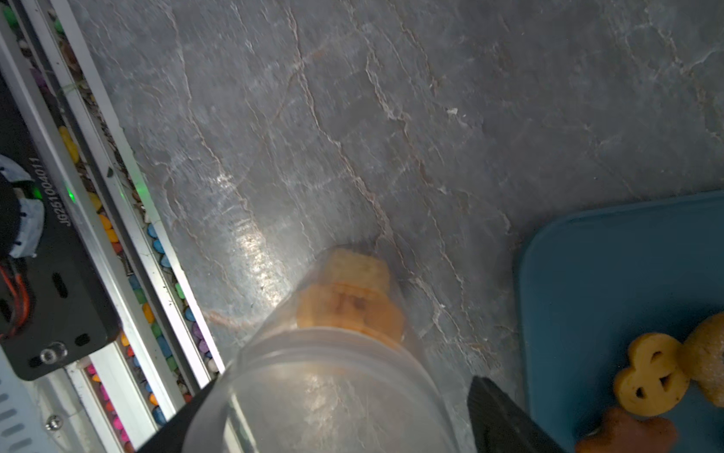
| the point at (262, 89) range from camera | 179 mm |
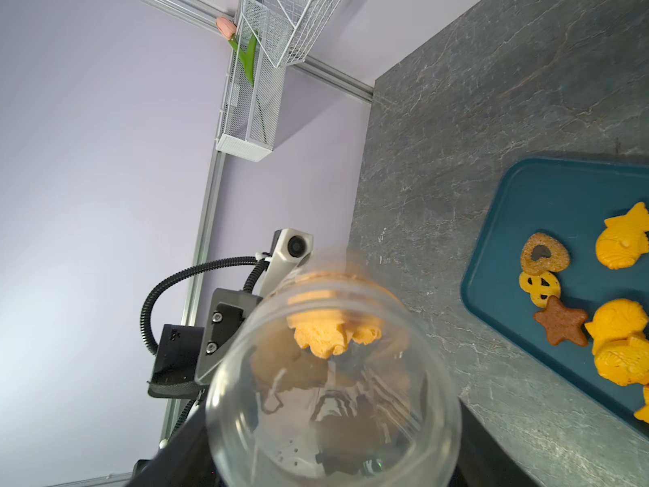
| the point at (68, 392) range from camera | 583 mm |
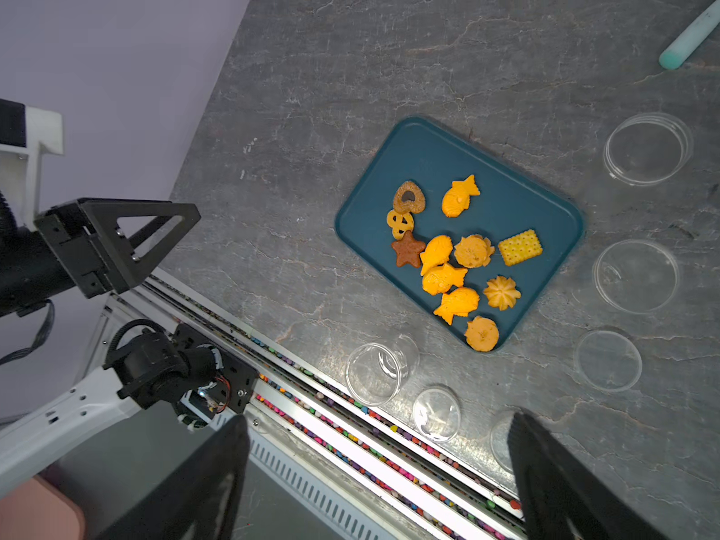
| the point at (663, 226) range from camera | 347 mm |
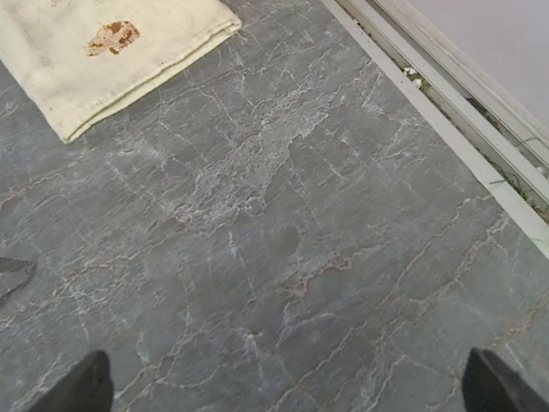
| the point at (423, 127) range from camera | 225 mm |
